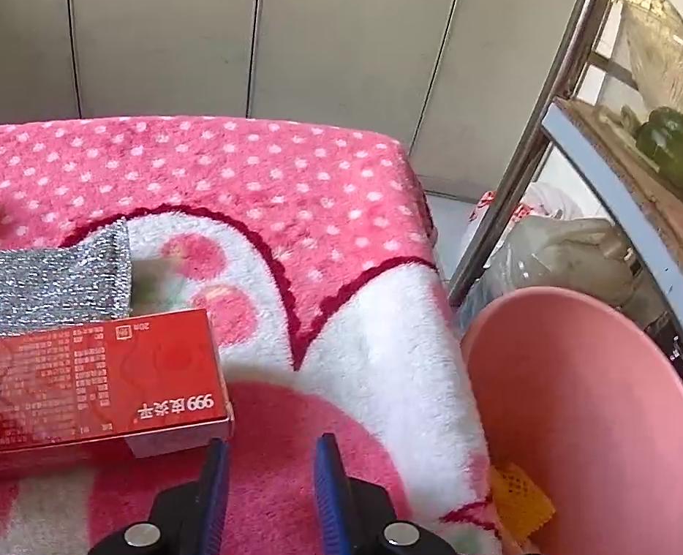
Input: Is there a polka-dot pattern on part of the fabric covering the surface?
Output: Yes, part of the fabric has white polka dots.
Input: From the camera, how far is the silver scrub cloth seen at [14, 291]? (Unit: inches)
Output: 6.3 in.
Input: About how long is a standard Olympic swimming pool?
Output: A standard Olympic swimming pool is 50 metres long.
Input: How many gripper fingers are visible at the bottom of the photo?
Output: Two fingers
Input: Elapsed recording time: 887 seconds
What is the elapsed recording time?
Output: The elapsed recording time is 887 seconds.
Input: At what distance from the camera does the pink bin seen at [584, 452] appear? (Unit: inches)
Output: 13.5 in.
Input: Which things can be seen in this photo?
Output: A red box, silver cloth, patterned pink blanket, pink bin, metal shelf, plastic bags, green vegetable and gripper fingers
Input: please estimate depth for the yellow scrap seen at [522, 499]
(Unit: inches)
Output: 13.7 in.
